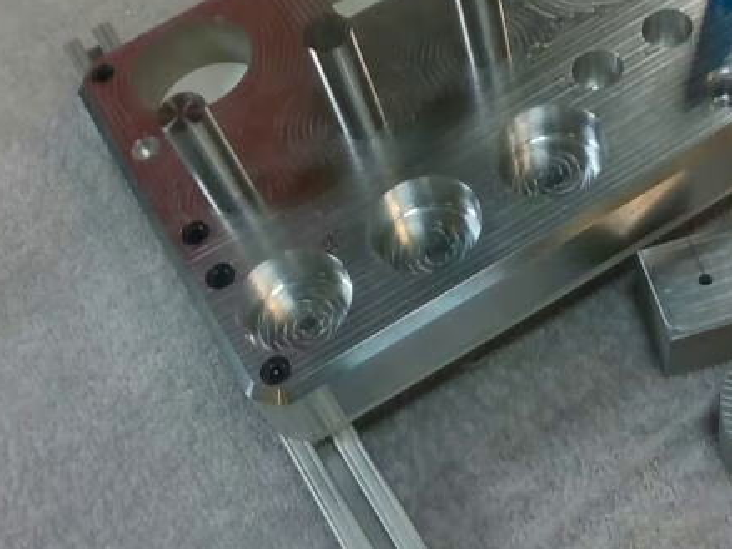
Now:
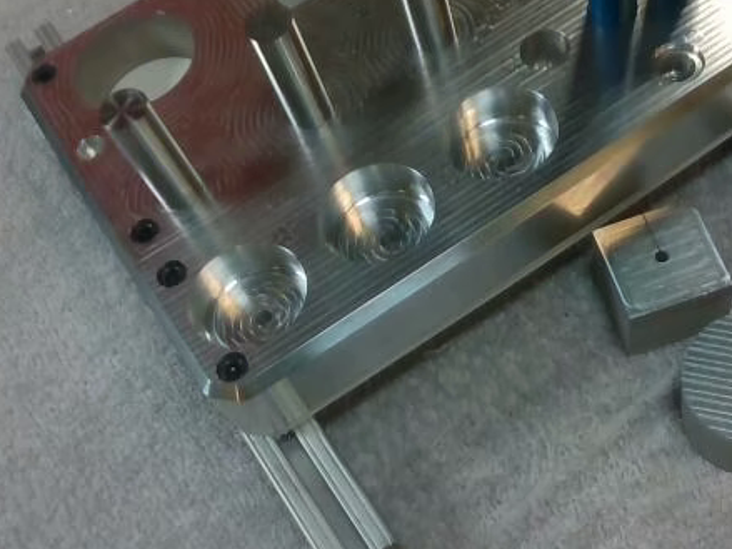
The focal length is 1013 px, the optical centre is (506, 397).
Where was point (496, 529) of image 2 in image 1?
[527, 544]
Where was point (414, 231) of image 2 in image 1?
[459, 244]
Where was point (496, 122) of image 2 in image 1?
[545, 139]
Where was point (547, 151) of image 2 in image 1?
[595, 170]
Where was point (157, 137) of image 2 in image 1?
[213, 141]
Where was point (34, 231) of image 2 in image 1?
[83, 227]
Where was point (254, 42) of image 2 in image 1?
[312, 51]
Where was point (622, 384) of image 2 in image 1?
[660, 405]
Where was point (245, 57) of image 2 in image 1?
[302, 65]
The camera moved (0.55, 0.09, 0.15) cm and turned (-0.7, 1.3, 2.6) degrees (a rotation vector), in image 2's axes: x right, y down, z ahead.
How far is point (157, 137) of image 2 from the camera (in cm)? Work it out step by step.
Same point in image 1: (213, 141)
Lens distortion: small
Without the rotation = (213, 141) rotated by (0.7, -1.3, -2.6) degrees = (175, 140)
Disparity in x = 175 - 157 = 18 px
Pixels from centre = 175 - 506 = -331 px
Depth = (focal length * move right - pixels from centre * move ahead) / disparity = (1013 * 0.55 - (-331) * 0.15) / 18 = (557.15 - (-49.65)) / 18 = 606.8 / 18 = 33.7 cm
